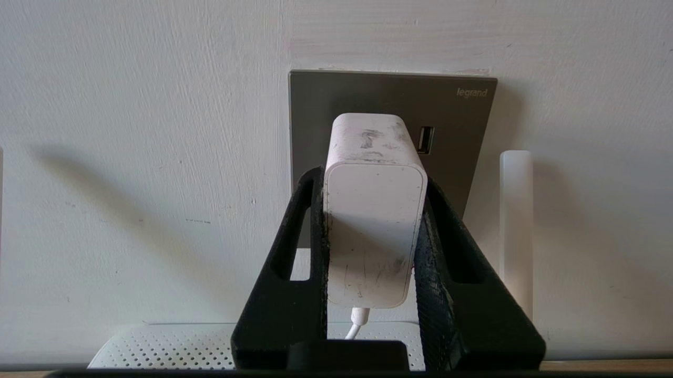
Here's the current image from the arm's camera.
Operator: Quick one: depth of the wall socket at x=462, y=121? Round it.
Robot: 15 centimetres
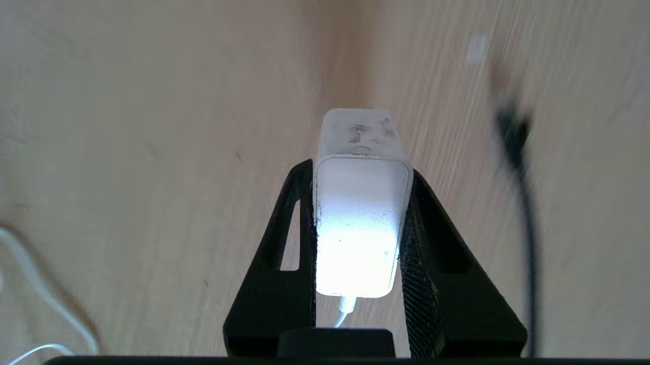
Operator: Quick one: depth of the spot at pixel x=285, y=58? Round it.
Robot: 17 centimetres
